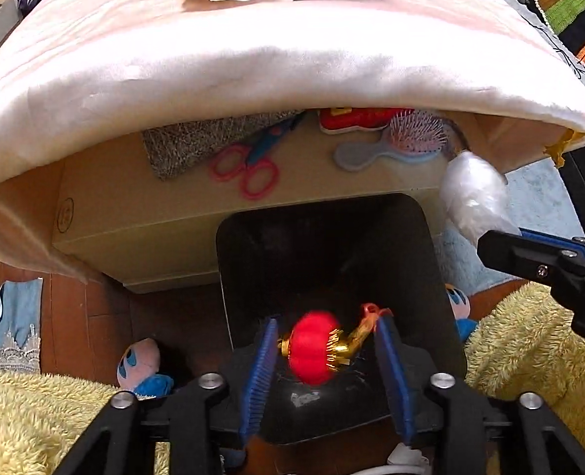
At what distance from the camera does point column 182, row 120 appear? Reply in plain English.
The z-distance from the camera to point column 182, row 120 is 4.9 inches.
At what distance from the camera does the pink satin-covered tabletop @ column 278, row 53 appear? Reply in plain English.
The z-distance from the camera to the pink satin-covered tabletop @ column 278, row 53 is 4.5 inches.
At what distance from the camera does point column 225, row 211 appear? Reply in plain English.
The z-distance from the camera to point column 225, row 211 is 9.9 inches.
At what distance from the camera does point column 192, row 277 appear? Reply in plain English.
The z-distance from the camera to point column 192, row 277 is 16.7 inches.
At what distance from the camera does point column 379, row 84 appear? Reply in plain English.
The z-distance from the camera to point column 379, row 84 is 5.0 inches.
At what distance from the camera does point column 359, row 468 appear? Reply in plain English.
The z-distance from the camera to point column 359, row 468 is 14.2 inches.
